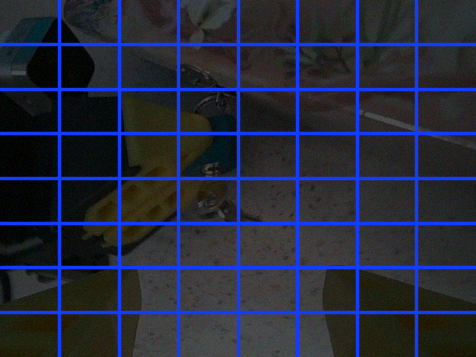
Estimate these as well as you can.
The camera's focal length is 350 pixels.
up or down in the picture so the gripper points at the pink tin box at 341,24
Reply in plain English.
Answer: Up, as the camera sees it.
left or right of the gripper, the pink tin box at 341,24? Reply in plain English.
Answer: My answer: right.
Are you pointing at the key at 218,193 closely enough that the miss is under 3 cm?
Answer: Yes.
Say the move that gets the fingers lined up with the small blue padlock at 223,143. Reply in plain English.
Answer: Move the gripper 0.3 cm left and 1.0 cm up.
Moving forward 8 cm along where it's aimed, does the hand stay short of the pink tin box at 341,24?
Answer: No.
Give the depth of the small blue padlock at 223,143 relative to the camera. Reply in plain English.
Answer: Roughly 15.1 cm from the viewpoint.
